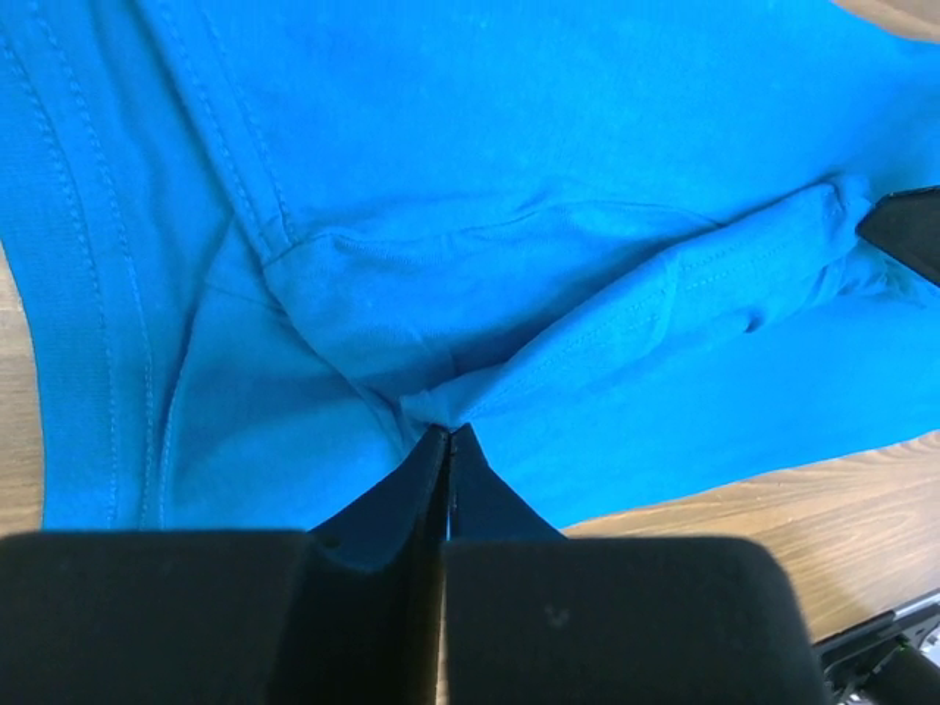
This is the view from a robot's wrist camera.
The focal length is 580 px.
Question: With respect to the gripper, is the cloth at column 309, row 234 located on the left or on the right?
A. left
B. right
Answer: A. left

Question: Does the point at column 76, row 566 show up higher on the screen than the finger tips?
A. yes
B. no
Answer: B. no

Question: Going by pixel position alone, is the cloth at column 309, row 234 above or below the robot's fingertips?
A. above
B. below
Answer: A. above

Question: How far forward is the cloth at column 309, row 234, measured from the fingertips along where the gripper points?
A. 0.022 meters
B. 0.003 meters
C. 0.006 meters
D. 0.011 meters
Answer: A. 0.022 meters

